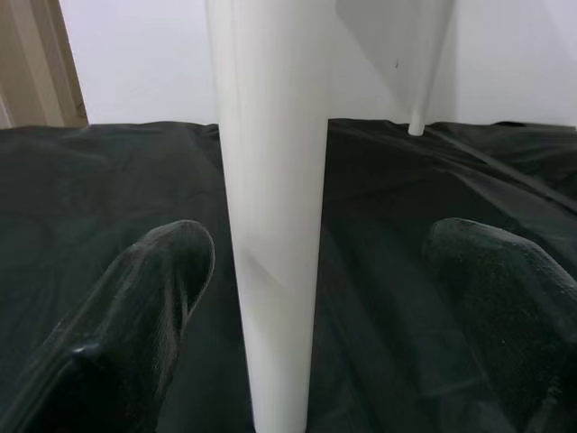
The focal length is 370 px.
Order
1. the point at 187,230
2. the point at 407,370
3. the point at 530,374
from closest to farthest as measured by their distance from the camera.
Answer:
the point at 530,374 → the point at 187,230 → the point at 407,370

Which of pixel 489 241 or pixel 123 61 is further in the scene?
pixel 123 61

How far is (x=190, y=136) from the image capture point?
0.557 metres

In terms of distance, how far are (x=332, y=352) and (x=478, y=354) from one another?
13.8 centimetres

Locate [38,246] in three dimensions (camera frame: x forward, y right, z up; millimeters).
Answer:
(287, -201, -25)

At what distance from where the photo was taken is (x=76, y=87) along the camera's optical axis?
1.725ft

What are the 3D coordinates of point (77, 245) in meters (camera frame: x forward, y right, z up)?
(0.290, -0.170, -0.024)

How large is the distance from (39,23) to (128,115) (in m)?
0.151

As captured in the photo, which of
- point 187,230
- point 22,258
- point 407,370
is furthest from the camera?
point 22,258

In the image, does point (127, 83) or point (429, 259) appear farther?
point (127, 83)

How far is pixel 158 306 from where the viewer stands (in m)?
0.066

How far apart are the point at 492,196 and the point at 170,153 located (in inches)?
15.85

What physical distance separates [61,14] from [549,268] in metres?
0.612

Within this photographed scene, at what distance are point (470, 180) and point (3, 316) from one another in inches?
18.34

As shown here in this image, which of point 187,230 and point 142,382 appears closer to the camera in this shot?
point 142,382

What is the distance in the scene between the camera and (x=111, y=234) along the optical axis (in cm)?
30.8

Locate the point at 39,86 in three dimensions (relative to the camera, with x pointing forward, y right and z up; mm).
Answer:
(516, -359, 184)

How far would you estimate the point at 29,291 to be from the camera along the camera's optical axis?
24.2 centimetres

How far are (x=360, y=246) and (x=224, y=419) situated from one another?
0.174m

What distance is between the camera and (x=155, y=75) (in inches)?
21.43

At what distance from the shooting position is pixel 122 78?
21.09 inches

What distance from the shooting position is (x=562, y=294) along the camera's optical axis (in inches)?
2.40

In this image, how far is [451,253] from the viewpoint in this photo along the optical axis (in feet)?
0.287
